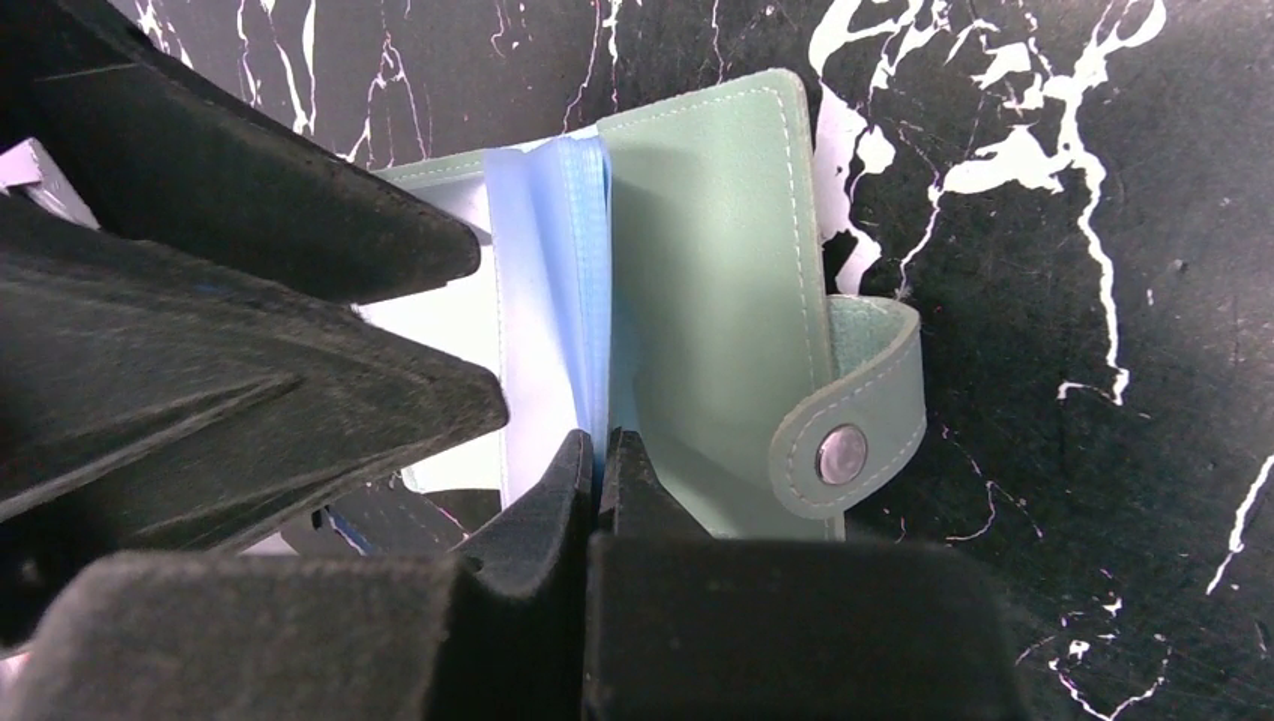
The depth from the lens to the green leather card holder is 13.0 cm.
